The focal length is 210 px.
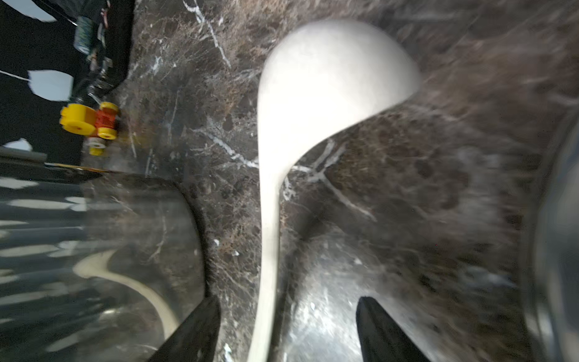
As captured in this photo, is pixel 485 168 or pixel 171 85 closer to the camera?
pixel 485 168

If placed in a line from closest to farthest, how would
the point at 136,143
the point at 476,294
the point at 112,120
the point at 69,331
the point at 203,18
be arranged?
the point at 476,294
the point at 69,331
the point at 203,18
the point at 136,143
the point at 112,120

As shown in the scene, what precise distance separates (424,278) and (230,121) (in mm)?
195

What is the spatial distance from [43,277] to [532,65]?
0.289m

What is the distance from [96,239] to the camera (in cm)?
15.8

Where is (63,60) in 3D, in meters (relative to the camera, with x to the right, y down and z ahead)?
(-0.593, -0.296, 0.544)

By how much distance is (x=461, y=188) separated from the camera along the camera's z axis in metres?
0.105

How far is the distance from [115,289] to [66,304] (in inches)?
1.04

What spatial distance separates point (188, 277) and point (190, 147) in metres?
0.136

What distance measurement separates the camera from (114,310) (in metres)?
0.152

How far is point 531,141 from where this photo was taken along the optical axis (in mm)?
94

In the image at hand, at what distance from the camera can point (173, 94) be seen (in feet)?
0.940

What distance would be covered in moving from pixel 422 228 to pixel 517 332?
0.050 metres

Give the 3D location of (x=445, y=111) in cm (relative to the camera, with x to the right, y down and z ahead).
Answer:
(8.2, -3.4, 11.2)

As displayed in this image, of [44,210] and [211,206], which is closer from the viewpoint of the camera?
[44,210]

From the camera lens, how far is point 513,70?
10.0cm

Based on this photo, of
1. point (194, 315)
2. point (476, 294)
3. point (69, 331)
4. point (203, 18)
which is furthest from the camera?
point (203, 18)

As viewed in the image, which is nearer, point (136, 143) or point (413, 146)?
point (413, 146)

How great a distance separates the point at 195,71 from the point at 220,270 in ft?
0.723

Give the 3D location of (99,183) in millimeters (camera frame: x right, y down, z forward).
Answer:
(-166, 2, 179)

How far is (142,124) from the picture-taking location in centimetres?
33.8

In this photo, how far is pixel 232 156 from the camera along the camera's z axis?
0.205m

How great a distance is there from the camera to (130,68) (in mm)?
393
